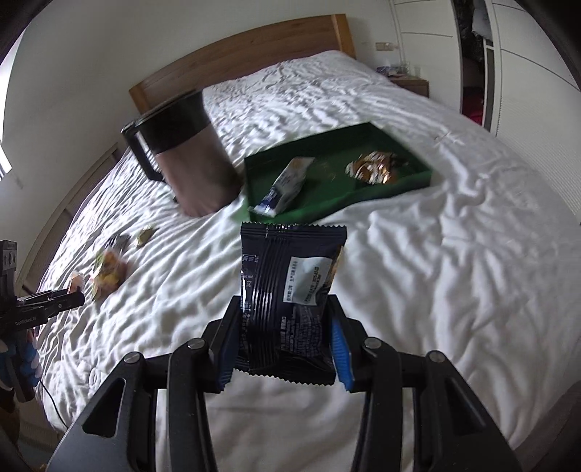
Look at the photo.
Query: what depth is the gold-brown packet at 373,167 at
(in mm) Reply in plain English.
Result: The distance between the lens and the gold-brown packet at 373,167 is 313 mm.
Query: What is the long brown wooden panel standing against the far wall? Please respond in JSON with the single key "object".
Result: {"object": "headboard"}
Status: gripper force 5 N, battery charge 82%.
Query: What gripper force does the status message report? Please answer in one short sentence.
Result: The reported gripper force is 5 N.
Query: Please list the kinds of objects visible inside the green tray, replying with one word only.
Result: Packets
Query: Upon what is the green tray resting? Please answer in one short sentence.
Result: The green tray is resting on a bed covered with a white sheet.
